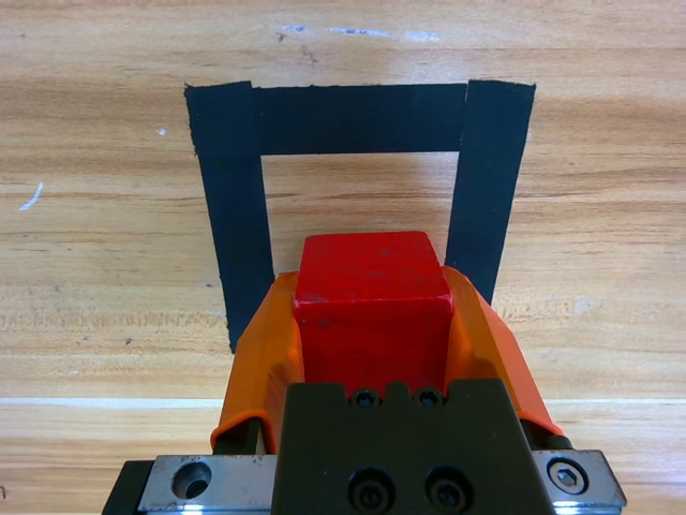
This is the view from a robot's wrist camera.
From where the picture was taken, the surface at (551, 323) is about 16.5 centimeters away.
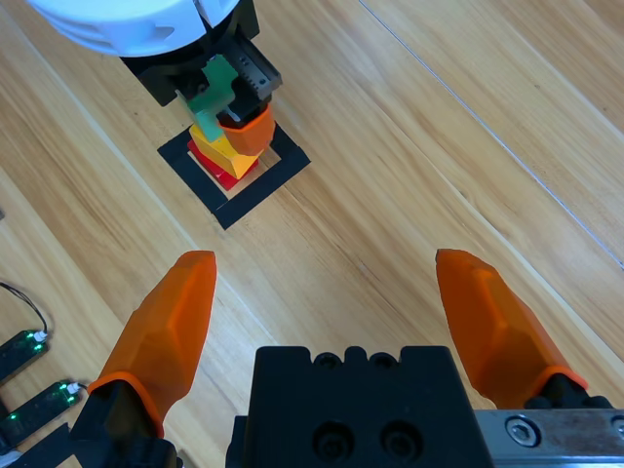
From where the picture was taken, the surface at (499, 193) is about 36.1 centimeters away.
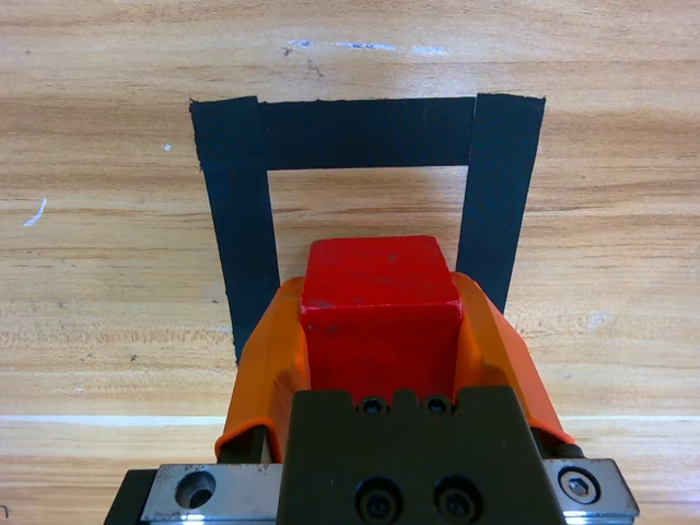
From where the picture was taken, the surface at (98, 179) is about 13.6 centimeters away.
